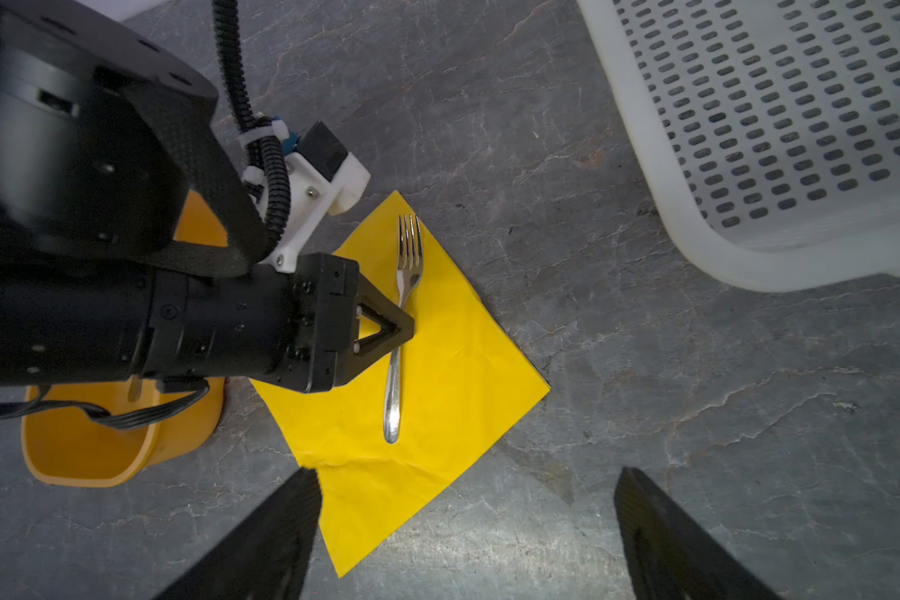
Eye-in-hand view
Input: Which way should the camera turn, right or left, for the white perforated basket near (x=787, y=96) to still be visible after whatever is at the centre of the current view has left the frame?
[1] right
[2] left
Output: [1]
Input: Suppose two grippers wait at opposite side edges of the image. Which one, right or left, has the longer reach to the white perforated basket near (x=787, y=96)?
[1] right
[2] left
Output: [2]
